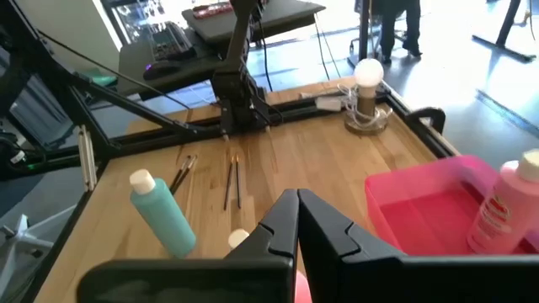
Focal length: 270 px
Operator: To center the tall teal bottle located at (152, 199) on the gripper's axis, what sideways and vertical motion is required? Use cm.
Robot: To line the gripper up with the tall teal bottle located at (152, 199) in its own frame, it should move 17.5 cm left and 13.2 cm down.
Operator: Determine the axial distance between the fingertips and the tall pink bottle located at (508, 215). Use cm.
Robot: Only counting the approach direction, the tall pink bottle located at (508, 215) is forward of the fingertip plane by 16.7 cm.
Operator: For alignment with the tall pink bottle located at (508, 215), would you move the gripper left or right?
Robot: The side of the gripper that the tall pink bottle located at (508, 215) is on is the right.
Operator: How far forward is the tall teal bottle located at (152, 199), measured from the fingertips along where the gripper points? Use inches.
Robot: Projected onto the approach axis, the distance from the fingertips to the tall teal bottle located at (152, 199) comes to 8.8 in.
